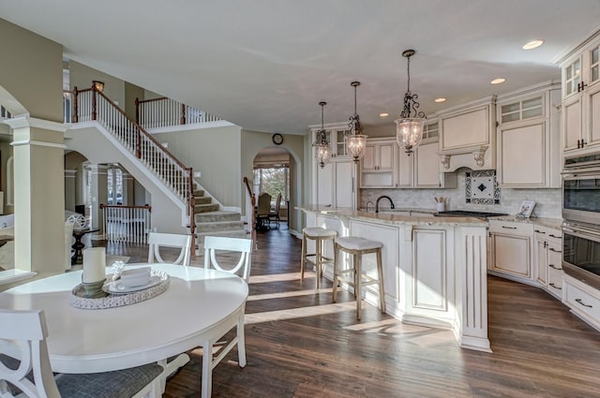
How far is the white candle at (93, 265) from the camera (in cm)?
154.1
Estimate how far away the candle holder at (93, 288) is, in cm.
152.5
